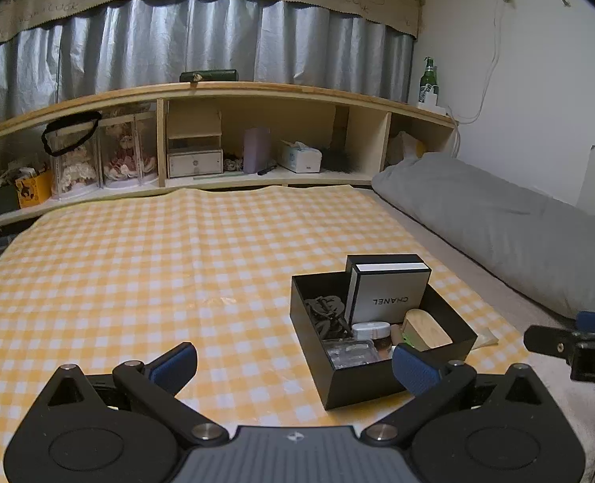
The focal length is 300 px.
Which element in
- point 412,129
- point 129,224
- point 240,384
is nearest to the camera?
point 240,384

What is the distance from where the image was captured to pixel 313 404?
0.925 feet

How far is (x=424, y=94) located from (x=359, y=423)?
43.21 inches

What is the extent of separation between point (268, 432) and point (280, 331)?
13.35 inches

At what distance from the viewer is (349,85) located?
42.77 inches

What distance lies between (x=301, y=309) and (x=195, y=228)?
34.5cm

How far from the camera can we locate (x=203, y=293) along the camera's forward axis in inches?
17.26

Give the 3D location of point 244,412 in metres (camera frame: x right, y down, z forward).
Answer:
(-0.055, 0.174, 0.264)

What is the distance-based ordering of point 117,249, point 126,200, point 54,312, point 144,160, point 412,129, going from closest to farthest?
1. point 54,312
2. point 117,249
3. point 126,200
4. point 144,160
5. point 412,129

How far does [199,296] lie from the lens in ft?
1.411

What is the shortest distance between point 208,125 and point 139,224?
0.385m

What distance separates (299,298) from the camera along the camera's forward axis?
13.90 inches

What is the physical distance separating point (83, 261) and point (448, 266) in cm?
74.6

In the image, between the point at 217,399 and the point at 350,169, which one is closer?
the point at 217,399

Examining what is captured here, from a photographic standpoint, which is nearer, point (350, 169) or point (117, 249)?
point (117, 249)

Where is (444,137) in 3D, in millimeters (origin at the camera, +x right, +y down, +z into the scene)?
(590, -436, 1044)

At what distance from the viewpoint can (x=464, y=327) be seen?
0.320 m

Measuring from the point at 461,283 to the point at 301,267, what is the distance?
12.77 inches

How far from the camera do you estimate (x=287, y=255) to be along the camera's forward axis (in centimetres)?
55.5

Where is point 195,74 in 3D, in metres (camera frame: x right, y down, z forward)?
(-0.258, -0.440, 0.646)

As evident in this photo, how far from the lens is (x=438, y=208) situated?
2.330 ft

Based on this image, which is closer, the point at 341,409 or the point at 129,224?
the point at 341,409

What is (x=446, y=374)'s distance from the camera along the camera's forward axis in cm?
8.5
